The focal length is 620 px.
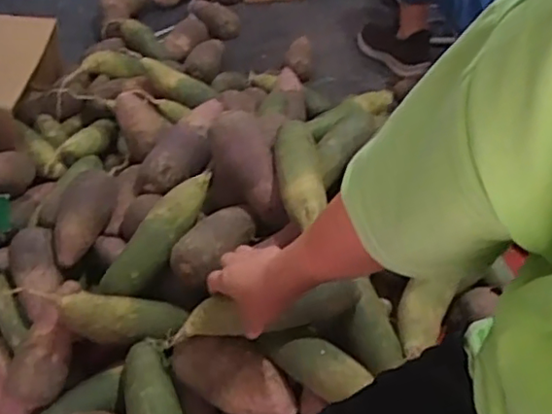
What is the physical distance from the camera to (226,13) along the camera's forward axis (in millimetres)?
1592

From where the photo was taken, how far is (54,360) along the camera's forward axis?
72.5cm

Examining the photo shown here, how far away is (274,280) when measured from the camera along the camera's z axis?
59.3cm

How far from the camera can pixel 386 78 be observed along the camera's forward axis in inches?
55.97

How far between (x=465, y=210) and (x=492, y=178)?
1.31 inches

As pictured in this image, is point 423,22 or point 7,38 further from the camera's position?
point 423,22

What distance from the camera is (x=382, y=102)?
3.399 feet

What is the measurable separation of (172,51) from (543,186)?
1.237 m

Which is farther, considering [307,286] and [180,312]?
[180,312]

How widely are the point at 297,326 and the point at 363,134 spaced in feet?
1.082

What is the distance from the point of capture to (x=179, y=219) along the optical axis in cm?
80.6

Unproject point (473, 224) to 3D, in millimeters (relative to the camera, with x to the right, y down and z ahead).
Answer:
(93, 8, 305)

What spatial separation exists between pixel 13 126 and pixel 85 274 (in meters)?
0.371

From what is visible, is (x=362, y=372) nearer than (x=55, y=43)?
Yes

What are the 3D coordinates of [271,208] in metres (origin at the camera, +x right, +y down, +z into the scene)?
(-0.007, 0.002, 0.840)

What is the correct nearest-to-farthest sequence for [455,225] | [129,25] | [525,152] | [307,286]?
[525,152] → [455,225] → [307,286] → [129,25]

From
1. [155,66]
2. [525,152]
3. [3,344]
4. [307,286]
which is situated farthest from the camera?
[155,66]

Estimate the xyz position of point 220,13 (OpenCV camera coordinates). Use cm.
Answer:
(-14.5, -50.0, 158.0)

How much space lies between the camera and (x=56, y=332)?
72.1 cm

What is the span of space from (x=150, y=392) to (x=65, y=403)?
11.4 cm

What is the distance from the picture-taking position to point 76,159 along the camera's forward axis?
1075 millimetres

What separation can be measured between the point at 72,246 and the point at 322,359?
35.6 centimetres

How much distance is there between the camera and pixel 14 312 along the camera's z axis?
79.5 cm
